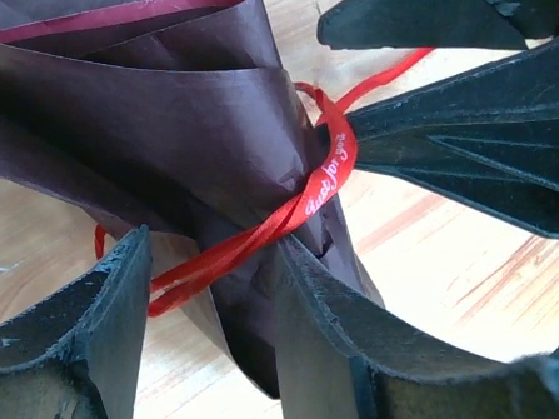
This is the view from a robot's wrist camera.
In the actual world, the point at x=279, y=0 is how far from the point at x=225, y=73?
Answer: roughly 15.3 centimetres
How far is the point at x=221, y=15 from where the picture was taken?
Answer: roughly 11.9 centimetres
How big is the depth gap between the point at x=279, y=0 and the point at x=225, y=73?
Answer: roughly 13.6 centimetres
